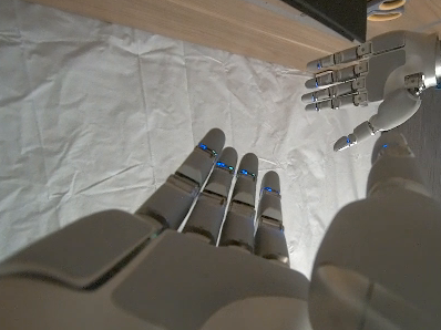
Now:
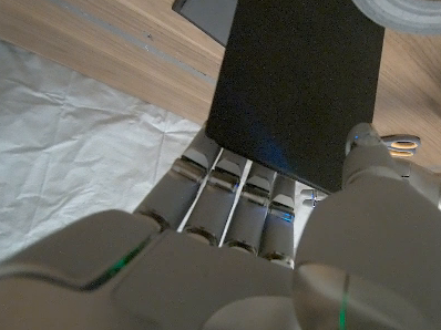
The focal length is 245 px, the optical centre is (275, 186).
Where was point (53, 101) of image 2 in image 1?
[9, 40]
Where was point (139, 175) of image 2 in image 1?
[128, 106]
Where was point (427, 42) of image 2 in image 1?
out of view
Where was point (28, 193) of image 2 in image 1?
[29, 146]
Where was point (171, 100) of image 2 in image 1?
[135, 11]
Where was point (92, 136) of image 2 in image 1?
[67, 74]
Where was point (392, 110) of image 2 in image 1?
out of view
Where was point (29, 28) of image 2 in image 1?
out of view
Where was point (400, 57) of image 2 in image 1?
out of view
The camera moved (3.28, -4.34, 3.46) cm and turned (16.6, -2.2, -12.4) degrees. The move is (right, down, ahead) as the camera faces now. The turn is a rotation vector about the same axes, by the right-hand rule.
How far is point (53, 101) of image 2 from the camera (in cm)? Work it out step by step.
In image 1: (9, 40)
Lens distortion: small, but non-square pixels can throw off triangulation
Depth by eye ~ 51.5 cm
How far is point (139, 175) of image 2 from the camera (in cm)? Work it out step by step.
In image 1: (128, 106)
Lens distortion: small, but non-square pixels can throw off triangulation
Depth by eye ~ 60.2 cm
